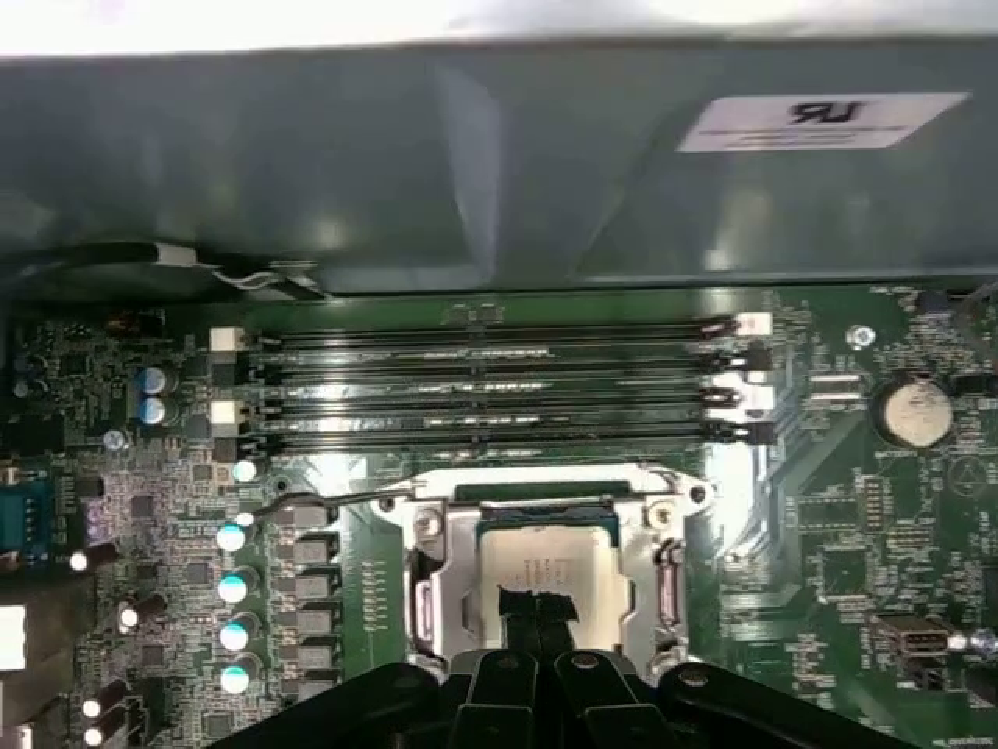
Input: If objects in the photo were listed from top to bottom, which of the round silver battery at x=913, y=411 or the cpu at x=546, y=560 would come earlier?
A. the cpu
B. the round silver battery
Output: B
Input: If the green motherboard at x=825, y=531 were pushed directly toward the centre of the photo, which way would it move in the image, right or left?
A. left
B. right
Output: A
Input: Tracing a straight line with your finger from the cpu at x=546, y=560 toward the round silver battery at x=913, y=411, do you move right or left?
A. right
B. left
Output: A
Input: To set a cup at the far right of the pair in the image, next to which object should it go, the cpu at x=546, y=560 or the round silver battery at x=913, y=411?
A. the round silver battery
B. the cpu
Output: A
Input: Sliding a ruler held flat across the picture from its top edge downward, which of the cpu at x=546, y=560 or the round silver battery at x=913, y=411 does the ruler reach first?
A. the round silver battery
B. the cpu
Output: A
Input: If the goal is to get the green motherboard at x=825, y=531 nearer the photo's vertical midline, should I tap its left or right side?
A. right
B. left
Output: A
